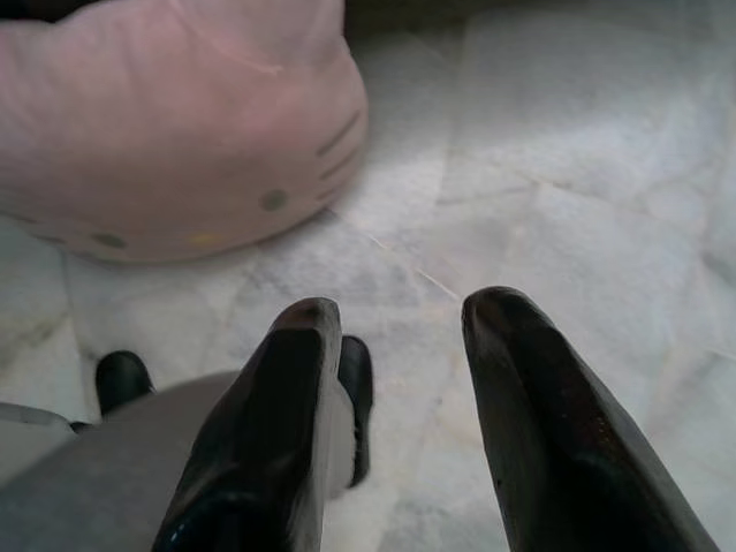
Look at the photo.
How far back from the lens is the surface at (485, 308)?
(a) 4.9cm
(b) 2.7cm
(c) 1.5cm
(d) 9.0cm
(d) 9.0cm
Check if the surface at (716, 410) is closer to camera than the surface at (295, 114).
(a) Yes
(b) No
(b) No
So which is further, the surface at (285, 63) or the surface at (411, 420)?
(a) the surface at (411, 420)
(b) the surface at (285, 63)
(a) the surface at (411, 420)
